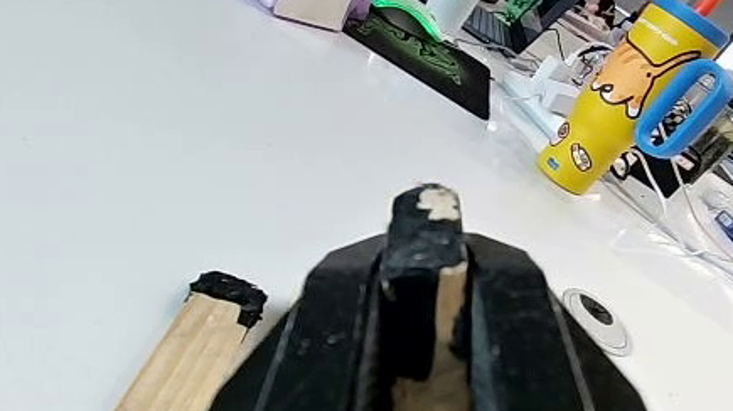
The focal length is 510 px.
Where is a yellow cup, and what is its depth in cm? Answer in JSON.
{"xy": [664, 54], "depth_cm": 49.0}
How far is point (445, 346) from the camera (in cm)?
7.3
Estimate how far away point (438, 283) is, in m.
0.070
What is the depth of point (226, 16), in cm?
42.6
